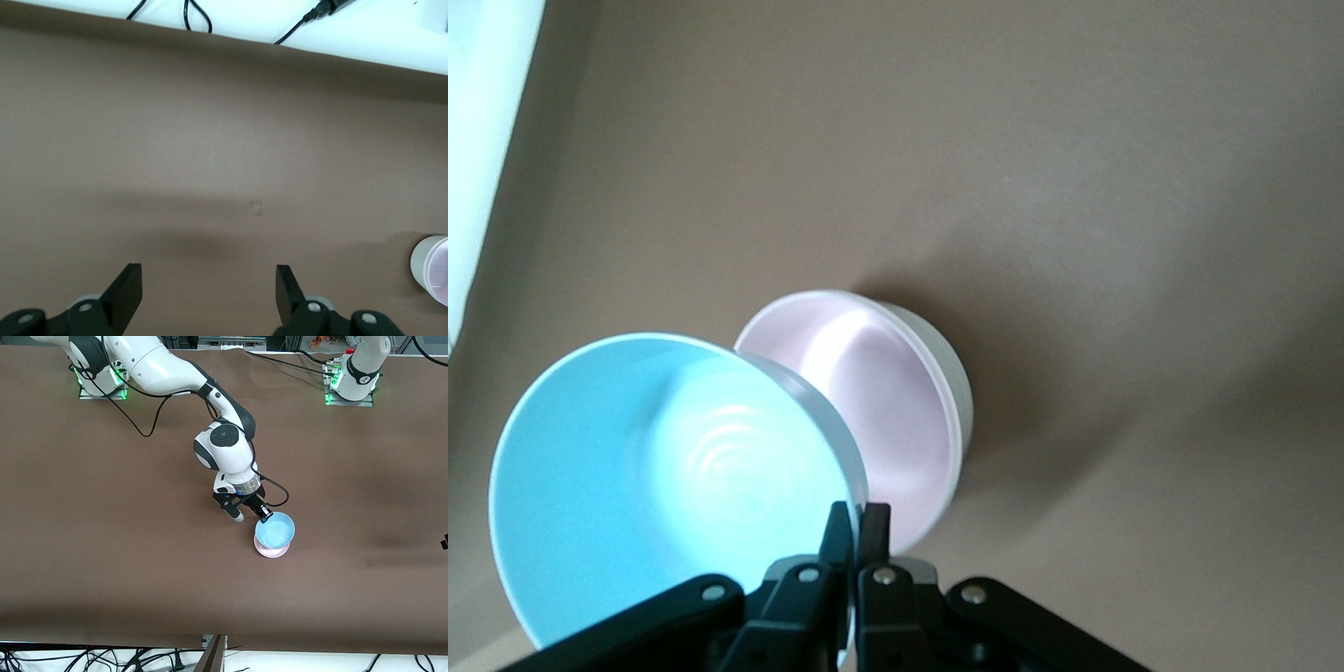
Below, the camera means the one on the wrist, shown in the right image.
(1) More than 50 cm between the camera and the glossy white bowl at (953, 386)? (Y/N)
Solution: N
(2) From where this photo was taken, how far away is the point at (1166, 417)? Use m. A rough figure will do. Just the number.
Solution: 0.22
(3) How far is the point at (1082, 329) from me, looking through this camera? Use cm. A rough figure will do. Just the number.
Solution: 23
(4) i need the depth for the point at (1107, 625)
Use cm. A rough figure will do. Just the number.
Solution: 24
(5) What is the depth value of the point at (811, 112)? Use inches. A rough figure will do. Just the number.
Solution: 11
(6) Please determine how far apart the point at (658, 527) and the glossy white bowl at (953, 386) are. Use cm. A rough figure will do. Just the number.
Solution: 13
